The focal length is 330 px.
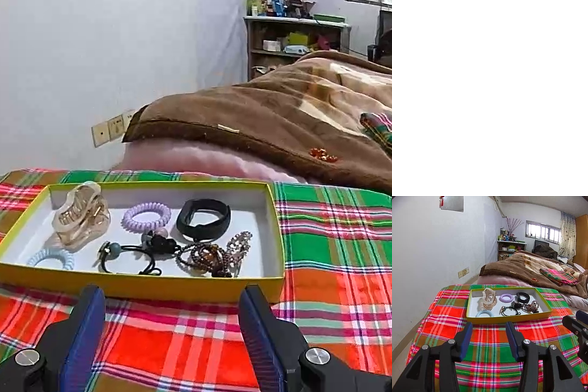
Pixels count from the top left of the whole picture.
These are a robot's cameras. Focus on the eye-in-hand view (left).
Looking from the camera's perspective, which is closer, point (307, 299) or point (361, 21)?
point (307, 299)

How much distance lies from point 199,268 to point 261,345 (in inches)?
8.41

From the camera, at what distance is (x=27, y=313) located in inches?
10.27

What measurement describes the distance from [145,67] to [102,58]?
0.272m

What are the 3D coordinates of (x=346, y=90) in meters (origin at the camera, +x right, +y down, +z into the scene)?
(0.448, -0.315, 0.870)

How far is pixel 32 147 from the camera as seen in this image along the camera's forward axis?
3.457 ft

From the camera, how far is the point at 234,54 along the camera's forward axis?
6.947 ft

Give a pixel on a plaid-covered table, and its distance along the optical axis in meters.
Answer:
(198, 360), 0.225 meters

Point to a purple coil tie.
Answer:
(146, 217)

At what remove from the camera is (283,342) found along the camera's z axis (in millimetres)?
84

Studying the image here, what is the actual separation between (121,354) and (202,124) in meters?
0.443

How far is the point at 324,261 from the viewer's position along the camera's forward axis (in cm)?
30.7

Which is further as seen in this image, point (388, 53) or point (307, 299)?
point (388, 53)

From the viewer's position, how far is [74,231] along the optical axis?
32.1 centimetres

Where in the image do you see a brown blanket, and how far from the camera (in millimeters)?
(332, 108), 768 millimeters

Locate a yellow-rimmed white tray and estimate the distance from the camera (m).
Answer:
[11,266], 0.270 m

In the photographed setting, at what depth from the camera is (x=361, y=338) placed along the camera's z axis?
22.6cm

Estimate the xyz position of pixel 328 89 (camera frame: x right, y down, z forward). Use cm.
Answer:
(37.9, -30.3, 84.9)

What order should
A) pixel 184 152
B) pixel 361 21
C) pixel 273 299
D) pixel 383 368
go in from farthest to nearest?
pixel 361 21, pixel 184 152, pixel 273 299, pixel 383 368

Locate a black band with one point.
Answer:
[204,218]

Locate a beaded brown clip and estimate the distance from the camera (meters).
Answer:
(211, 255), 0.313 meters

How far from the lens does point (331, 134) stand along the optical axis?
648mm

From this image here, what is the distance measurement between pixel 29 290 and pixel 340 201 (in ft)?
1.231
